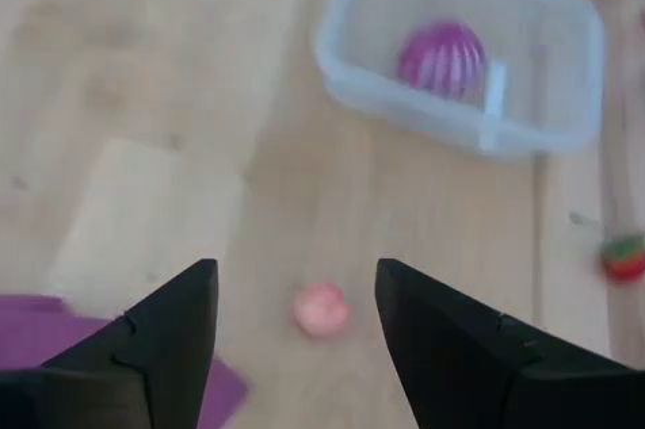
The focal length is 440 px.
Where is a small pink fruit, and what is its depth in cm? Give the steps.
Position in the image: (321, 311)
Opposite edges: (293, 310), (348, 310)
Apparent span = 348 - 293 = 55 px
Physical span ≈ 3.2 cm
Depth = focal length · physical span / apparent span = 440 · 3.2 / 55 = 25.6 cm
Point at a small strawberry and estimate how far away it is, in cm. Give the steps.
Position in the image: (626, 255)
Opposite edges: (620, 237), (634, 280)
Apparent span = √((634 - 620)² + (280 - 237)²) = 45 px
Physical span ≈ 2.7 cm
Depth = focal length · physical span / apparent span = 440 · 2.7 / 45 = 26.4 cm
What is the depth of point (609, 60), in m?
0.337
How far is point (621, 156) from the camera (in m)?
0.305
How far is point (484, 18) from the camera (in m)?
0.315
